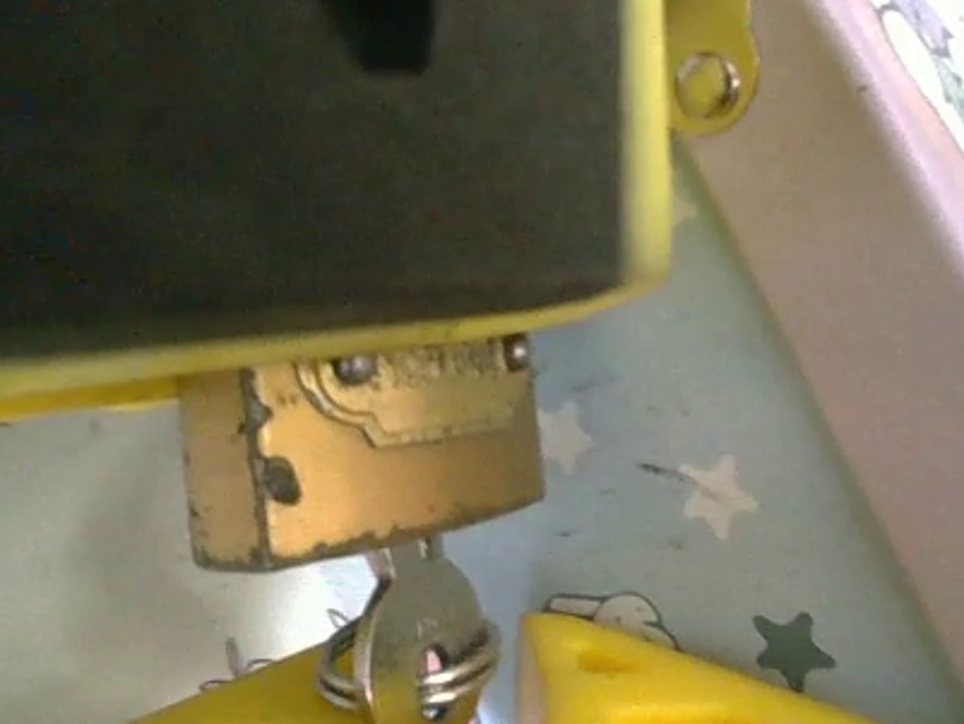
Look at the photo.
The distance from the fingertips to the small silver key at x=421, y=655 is 28 mm.
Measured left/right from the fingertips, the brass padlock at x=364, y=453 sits 8 mm to the left.
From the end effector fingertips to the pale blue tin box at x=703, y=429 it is 35 mm.
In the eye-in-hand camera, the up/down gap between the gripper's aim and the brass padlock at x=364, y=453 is 38 mm up.
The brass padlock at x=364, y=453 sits 60 mm from the camera.
